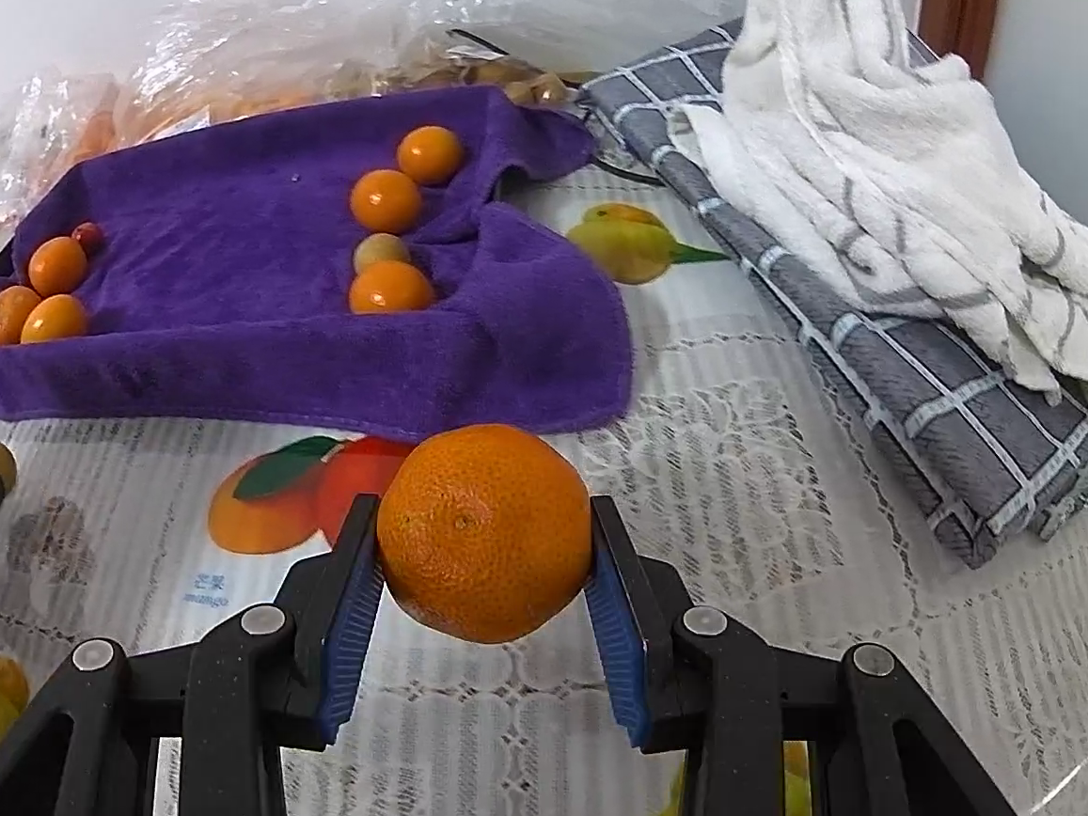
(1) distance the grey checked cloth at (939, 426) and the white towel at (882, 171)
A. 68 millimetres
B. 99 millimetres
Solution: B
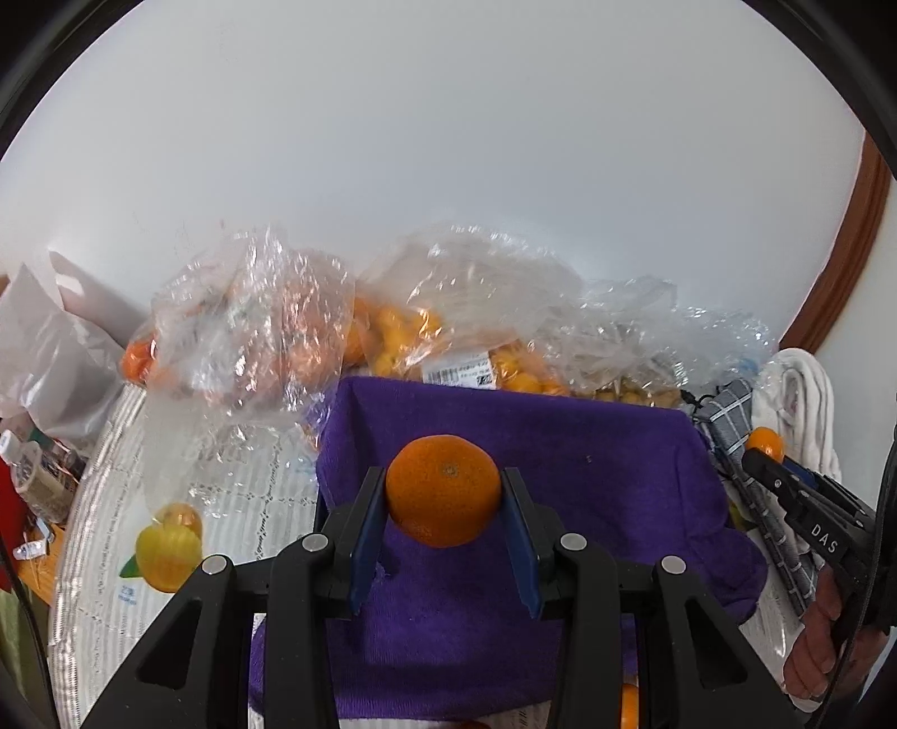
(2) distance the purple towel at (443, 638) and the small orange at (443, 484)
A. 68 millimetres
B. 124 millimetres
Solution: B
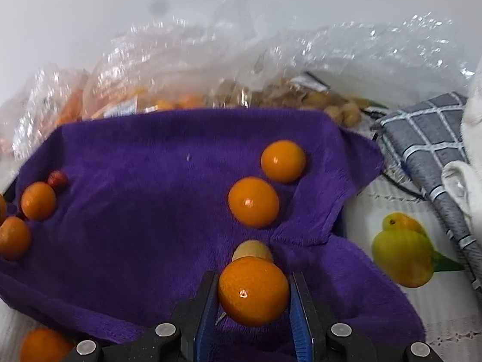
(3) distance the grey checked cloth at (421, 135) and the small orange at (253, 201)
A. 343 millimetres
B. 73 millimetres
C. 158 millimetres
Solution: C
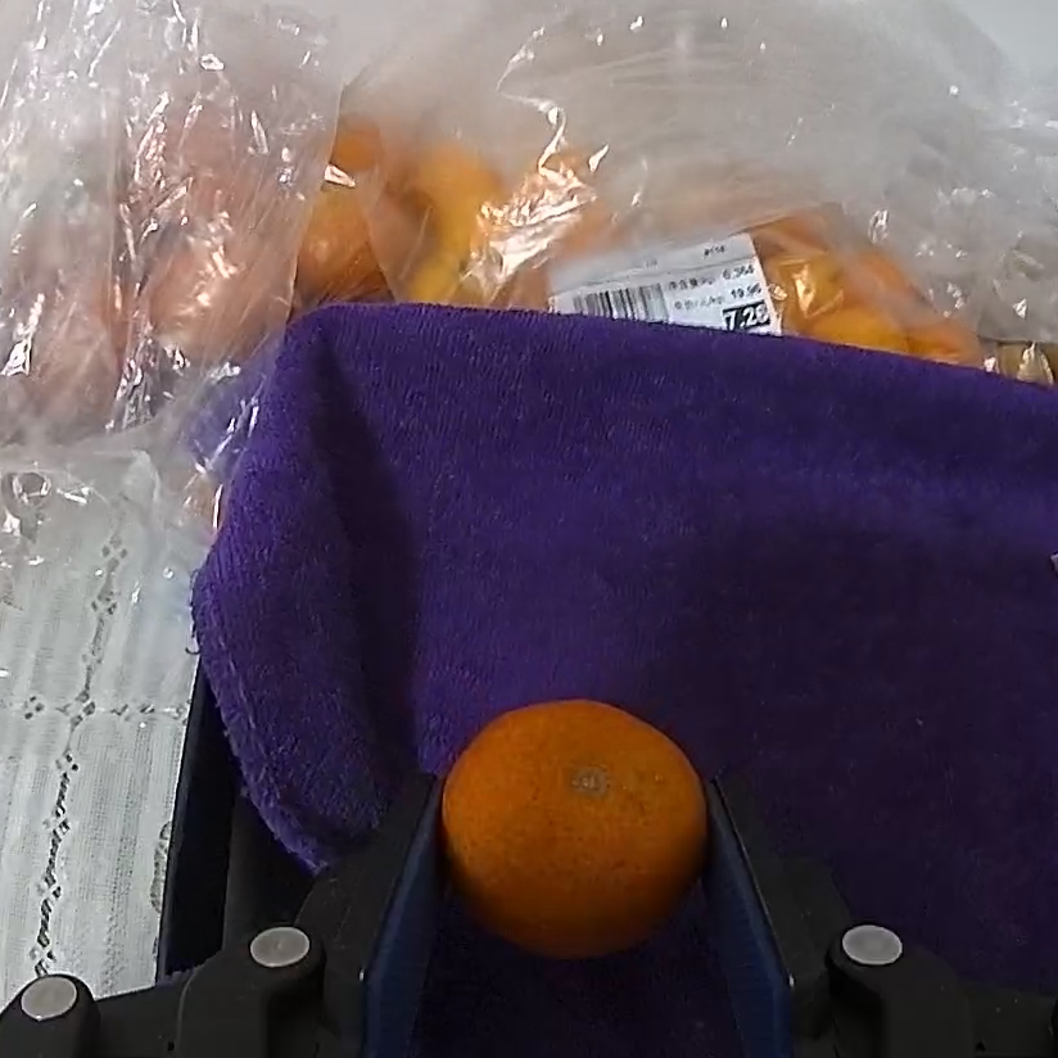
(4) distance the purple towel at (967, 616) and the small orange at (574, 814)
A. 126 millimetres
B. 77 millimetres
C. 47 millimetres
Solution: A
